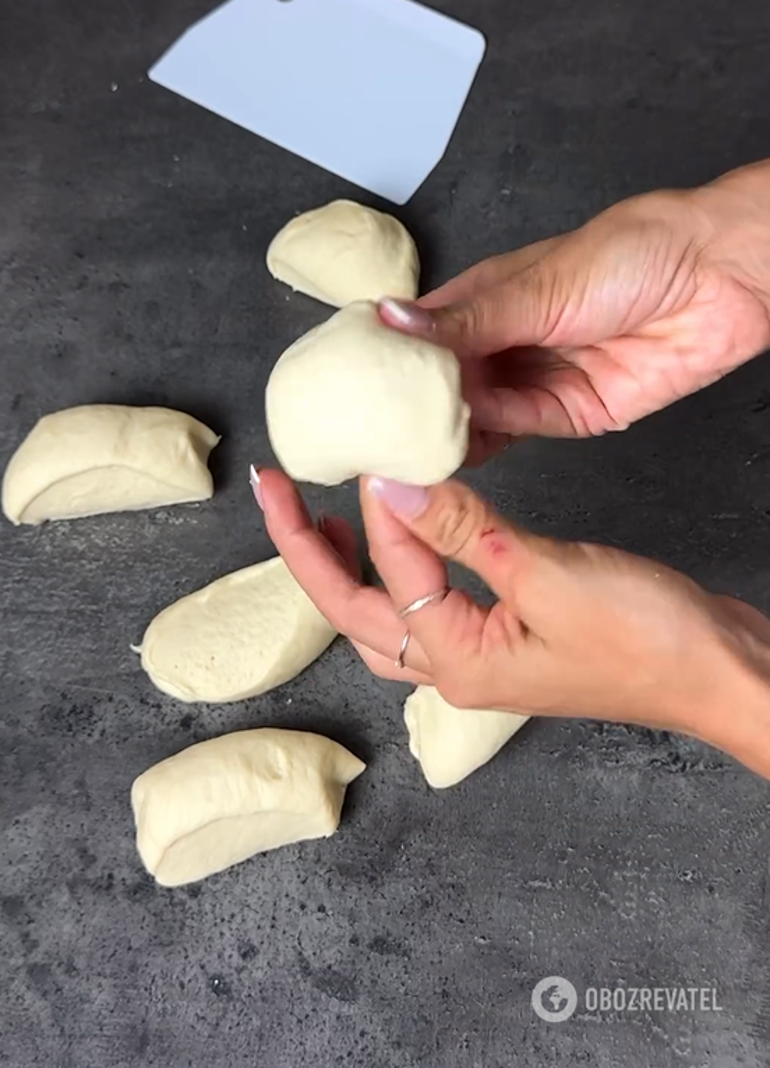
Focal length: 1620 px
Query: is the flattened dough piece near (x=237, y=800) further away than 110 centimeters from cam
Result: No.
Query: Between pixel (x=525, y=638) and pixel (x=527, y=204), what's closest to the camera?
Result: Pixel (x=525, y=638).
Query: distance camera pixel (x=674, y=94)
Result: 85.0 centimeters.
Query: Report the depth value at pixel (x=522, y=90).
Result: 85.2 centimeters.
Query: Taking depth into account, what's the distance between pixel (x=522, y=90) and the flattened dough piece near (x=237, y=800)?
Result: 40.6 centimeters.
